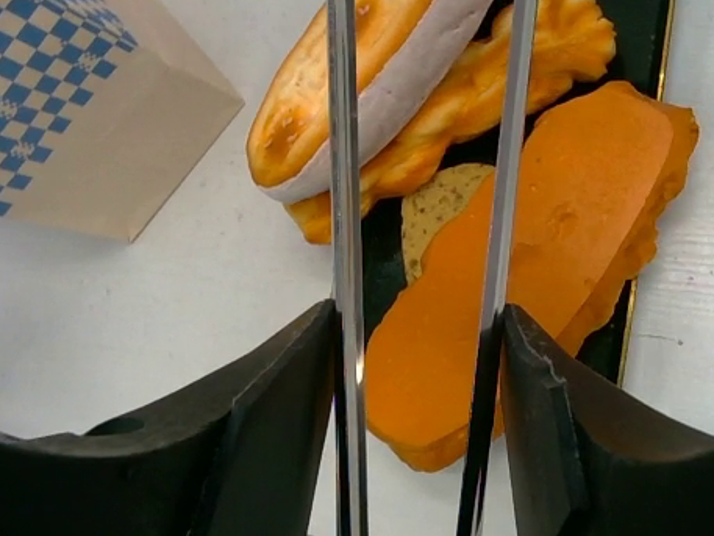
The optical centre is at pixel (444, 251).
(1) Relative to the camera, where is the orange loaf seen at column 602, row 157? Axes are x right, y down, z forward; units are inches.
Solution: 3.0, -1.8, 11.5
